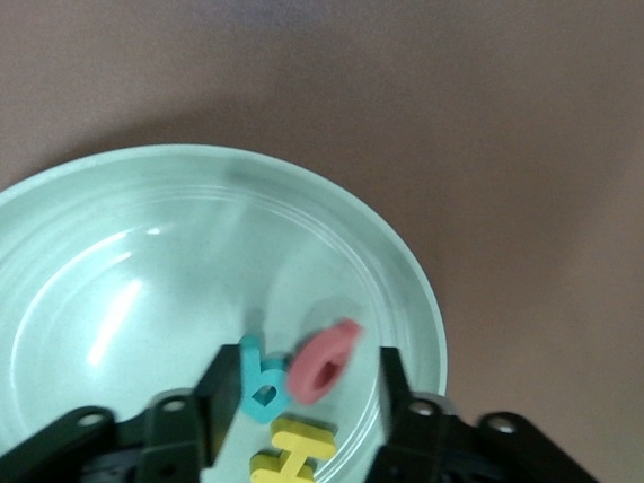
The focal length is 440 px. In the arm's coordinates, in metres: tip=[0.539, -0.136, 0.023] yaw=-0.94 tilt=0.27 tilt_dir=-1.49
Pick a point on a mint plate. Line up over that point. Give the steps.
Mint plate: at (108, 269)
Going straight down, the gripper lands at: (306, 369)
Offset right in the picture ≈ -0.071 m
Offset up in the picture ≈ 0.044 m
Picture right, in the arm's axes = (cos(yaw), sin(yaw)) = (cos(-0.94), sin(-0.94)) = (0.590, -0.808)
Picture up, in the arm's axes = (-sin(yaw), cos(yaw)) = (0.808, 0.590)
Move = offset right * picture right + offset up * picture up = -0.071 * (0.590, -0.808) + 0.044 * (0.808, 0.590) = (-0.006, 0.083) m
New position = tip + move = (0.539, -0.136) + (-0.006, 0.083) = (0.533, -0.053) m
Length of the move = sqrt((-0.006)^2 + 0.083^2) = 0.083 m
Lined up before moving (within 0.02 m)? 0.083 >= 0.02, so no
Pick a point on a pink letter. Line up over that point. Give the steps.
Pink letter: at (326, 359)
Going straight down, the gripper lands at: (306, 369)
Offset right in the picture ≈ 0.009 m
Offset up in the picture ≈ 0.004 m
Picture right, in the arm's axes = (cos(yaw), sin(yaw)) = (cos(-0.94), sin(-0.94)) = (0.590, -0.808)
Picture up, in the arm's axes = (-sin(yaw), cos(yaw)) = (0.808, 0.590)
Move = offset right * picture right + offset up * picture up = 0.009 * (0.590, -0.808) + 0.004 * (0.808, 0.590) = (0.009, -0.005) m
New position = tip + move = (0.539, -0.136) + (0.009, -0.005) = (0.548, -0.141) m
Length of the move = sqrt(0.009^2 + (-0.005)^2) = 0.010 m
Lined up before moving (within 0.02 m)? 0.010 < 0.02, so yes
